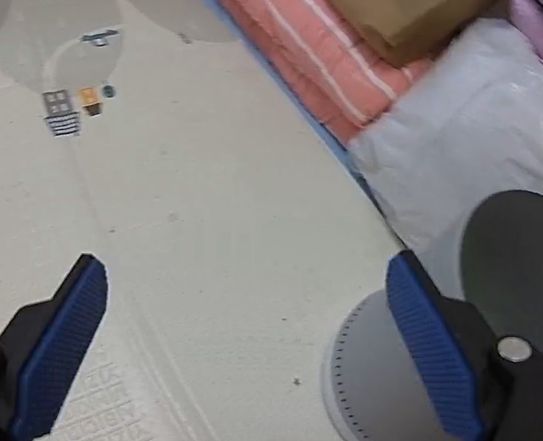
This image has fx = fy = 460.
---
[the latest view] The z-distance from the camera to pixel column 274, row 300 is 23.2 in.
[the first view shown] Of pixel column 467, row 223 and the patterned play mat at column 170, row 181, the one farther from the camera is the patterned play mat at column 170, row 181.
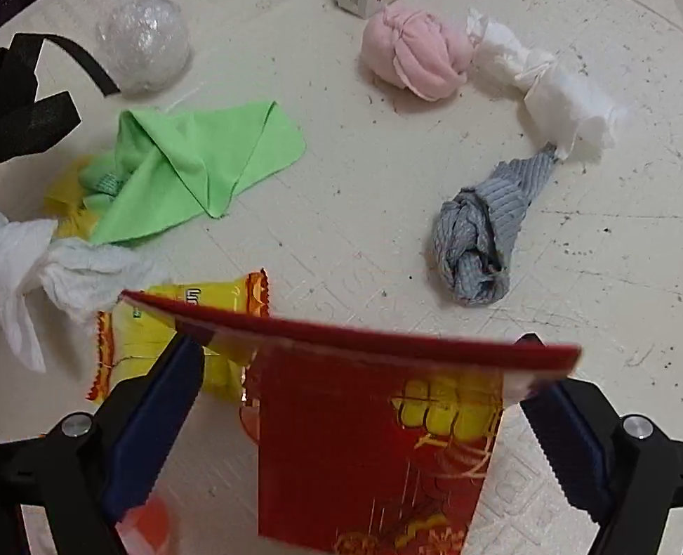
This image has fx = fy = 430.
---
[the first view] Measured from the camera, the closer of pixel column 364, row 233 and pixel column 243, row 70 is pixel column 364, row 233.
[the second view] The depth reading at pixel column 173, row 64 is 9.8 in.
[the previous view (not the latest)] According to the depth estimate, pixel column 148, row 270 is 22.4 in from the camera.
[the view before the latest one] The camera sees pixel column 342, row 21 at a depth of 26.2 in.
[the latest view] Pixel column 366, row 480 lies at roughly 5.3 in from the camera.
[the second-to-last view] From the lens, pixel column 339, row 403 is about 19.2 in away.
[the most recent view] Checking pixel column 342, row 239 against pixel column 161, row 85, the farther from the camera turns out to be pixel column 161, row 85.
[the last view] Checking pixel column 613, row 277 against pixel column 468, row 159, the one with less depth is pixel column 613, row 277.
